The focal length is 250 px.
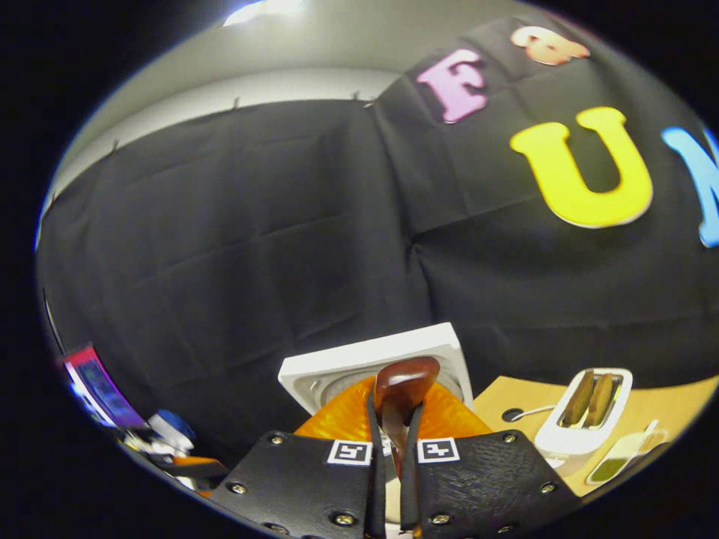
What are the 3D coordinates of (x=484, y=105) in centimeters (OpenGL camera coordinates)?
(33.2, 54.0, -46.9)

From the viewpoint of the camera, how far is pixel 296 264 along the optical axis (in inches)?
37.83

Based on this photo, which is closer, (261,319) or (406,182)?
(406,182)

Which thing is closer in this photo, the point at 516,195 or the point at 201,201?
the point at 516,195

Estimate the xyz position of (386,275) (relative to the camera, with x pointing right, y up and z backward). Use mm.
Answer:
(96, -23, -853)

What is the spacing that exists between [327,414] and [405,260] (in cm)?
73.4

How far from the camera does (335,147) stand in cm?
91.4

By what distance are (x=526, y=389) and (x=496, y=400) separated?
0.328ft

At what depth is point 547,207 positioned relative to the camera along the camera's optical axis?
1.371 ft

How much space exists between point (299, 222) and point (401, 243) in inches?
16.89

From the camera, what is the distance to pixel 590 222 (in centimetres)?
32.4

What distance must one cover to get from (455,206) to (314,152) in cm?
67.3

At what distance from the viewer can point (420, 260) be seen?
30.74 inches

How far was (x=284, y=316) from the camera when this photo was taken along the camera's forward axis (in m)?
0.940

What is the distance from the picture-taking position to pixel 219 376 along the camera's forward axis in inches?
31.08

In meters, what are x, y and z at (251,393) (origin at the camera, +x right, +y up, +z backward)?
(-0.494, -0.597, -0.851)

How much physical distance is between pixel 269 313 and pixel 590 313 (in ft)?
3.440

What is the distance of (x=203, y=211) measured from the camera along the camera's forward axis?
760 millimetres

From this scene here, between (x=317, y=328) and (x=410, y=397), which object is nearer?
(x=410, y=397)

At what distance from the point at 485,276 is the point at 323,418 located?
64.0cm

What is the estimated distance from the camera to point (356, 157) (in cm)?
85.7

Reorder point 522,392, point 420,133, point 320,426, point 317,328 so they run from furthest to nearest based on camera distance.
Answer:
point 317,328 → point 420,133 → point 522,392 → point 320,426

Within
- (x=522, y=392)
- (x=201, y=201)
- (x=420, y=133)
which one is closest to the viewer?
(x=522, y=392)
